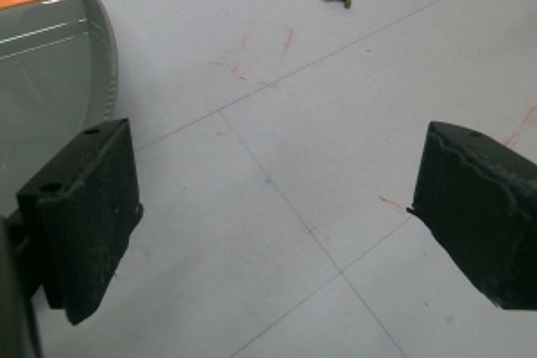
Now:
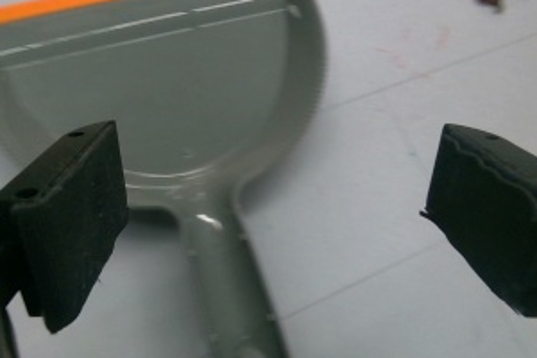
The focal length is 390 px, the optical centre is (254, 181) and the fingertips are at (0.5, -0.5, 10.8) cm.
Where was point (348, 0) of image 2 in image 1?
[169, 14]
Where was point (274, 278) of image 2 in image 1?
out of view
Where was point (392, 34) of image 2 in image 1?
[228, 44]
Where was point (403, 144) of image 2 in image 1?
[256, 169]
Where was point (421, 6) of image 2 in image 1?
[258, 10]
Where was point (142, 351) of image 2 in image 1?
out of view
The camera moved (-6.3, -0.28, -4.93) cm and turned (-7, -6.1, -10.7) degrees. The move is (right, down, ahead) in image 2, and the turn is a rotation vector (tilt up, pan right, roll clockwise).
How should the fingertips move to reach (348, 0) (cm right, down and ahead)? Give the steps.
In image 1: (169, 14)
Lens distortion: small
Without the rotation = (169, 14) rotated by (7, 6.1, 10.7) degrees = (246, -53)
Parallax in x = 246 - 348 = -102 px
Pixels from centre = 246 - 254 = -8 px
Depth = (focal length · move right - pixels from centre · move ahead) / parallax = (390 · (-6.3) - (-8) · (-4.93)) / (-102) = (-2457 - 39.44) / (-102) = -2496.44 / (-102) = 24.5 cm
Right of the camera = (x - centre x) · depth / focal length = (348 - 254) · 24.5 / 390 = 5.9 cm
Down from the camera = (y - centre y) · depth / focal length = (0 - 181) · 24.5 / 390 = -11.4 cm
From the fingertips = (right, down, depth) - fingertips = (5.9, -11.4, 24.5) - (0.5, -0.5, 10.8) = (5.4, -10.9, 13.7) cm
Between the fingers? no
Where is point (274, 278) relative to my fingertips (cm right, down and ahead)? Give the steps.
In image 1: out of view, so can't triangulate
Estimated depth ≈ 19.1 cm
Right of the camera = (x - centre x) · depth / focal length = (274 - 254) · 19.1 / 390 = 1.0 cm
Down from the camera = (y - centre y) · depth / focal length = (278 - 181) · 19.1 / 390 = 4.8 cm
From the fingertips = (right, down, depth) - fingertips = (1.0, 4.8, 19.1) - (0.5, -0.5, 10.8) = (0.5, 5.3, 8.3) cm
Between the fingers? no
